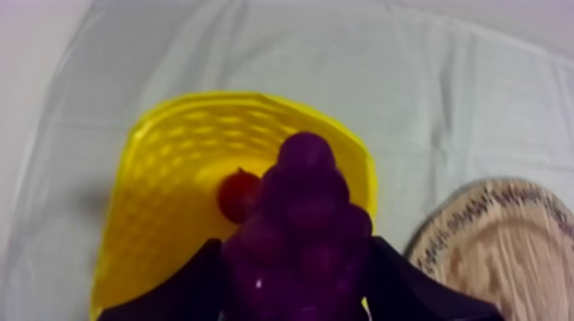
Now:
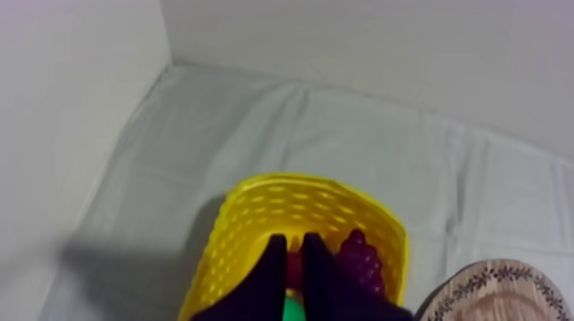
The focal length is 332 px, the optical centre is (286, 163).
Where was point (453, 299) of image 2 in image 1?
[448, 232]
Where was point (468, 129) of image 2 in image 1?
[449, 22]
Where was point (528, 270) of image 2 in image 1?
[536, 190]
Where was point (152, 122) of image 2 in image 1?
[79, 66]
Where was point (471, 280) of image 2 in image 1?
[469, 206]
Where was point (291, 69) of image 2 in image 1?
out of view
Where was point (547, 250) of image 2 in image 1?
[557, 165]
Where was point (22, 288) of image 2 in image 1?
out of view
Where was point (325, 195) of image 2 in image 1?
[257, 114]
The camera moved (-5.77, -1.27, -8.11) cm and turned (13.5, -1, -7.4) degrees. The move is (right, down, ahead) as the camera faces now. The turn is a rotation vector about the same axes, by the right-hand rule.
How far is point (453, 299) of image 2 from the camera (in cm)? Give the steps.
In image 1: (448, 232)
Lens distortion: too large to triangulate
Depth by eye ≈ 36.4 cm
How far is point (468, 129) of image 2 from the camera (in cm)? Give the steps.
In image 1: (449, 22)
Lens distortion: too large to triangulate
Depth by eye ≈ 52.5 cm
